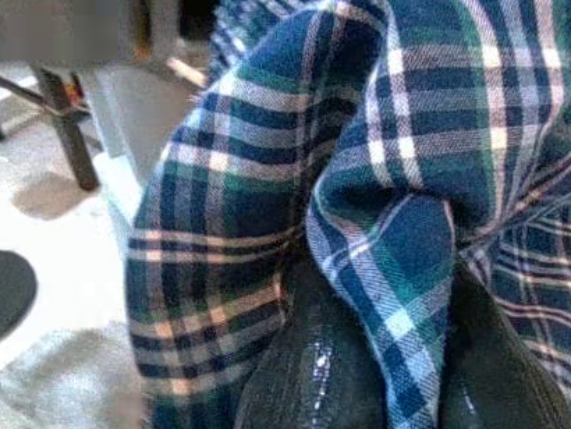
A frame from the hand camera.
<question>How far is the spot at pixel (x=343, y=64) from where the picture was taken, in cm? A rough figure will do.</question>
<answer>8 cm</answer>
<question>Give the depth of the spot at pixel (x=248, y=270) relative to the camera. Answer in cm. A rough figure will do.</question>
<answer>9 cm</answer>
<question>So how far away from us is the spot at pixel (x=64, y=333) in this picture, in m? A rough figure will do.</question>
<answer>1.14 m</answer>
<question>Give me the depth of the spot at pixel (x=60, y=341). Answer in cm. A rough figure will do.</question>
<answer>113 cm</answer>
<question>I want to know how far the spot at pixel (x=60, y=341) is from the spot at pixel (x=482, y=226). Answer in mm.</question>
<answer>1176 mm</answer>
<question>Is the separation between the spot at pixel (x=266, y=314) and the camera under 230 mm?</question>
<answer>yes</answer>
